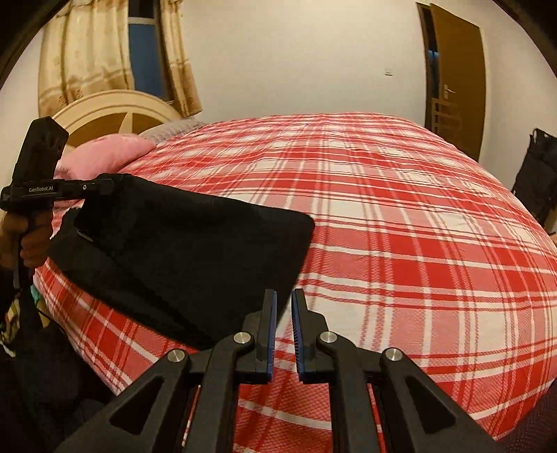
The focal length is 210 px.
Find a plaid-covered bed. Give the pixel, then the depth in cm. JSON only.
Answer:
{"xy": [400, 216], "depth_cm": 25.2}

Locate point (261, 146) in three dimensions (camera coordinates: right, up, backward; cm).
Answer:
(-5.9, 27.9, -59.5)

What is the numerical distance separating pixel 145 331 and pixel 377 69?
2.528 m

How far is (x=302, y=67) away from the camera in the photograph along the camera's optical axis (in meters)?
1.669

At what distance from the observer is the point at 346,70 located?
5.259 ft

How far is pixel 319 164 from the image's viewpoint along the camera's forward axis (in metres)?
0.418

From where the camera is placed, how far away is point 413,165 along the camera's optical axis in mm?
401

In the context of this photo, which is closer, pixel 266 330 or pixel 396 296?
pixel 266 330

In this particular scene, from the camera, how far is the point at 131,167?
73.9 cm

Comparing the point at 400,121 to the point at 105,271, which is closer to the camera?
the point at 105,271

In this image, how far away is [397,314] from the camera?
155 mm

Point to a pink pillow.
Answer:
[104,153]

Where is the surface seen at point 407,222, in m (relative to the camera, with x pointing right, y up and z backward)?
(0.161, 0.022, -0.241)

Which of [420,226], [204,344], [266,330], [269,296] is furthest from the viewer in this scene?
[420,226]

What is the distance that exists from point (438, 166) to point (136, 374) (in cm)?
66.0

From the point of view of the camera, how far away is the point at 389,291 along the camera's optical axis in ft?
0.565

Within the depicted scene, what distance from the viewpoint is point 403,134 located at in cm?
65.5

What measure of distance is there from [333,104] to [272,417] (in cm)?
240.0

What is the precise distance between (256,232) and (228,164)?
32.8cm
